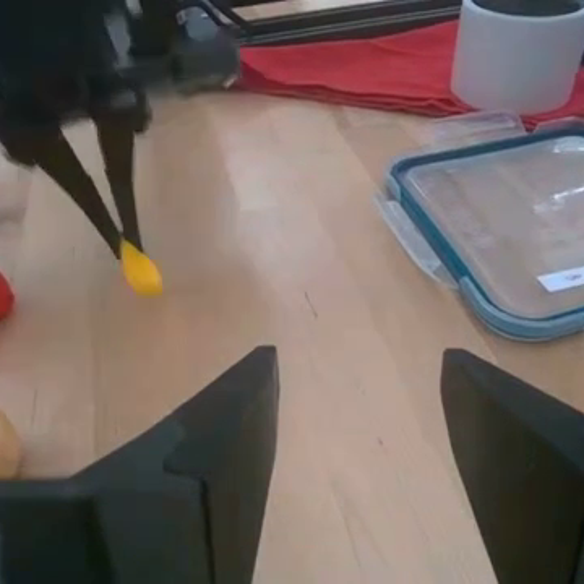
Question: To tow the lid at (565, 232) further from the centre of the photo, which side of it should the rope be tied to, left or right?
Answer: right

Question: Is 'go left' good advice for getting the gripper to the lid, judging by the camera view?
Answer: no

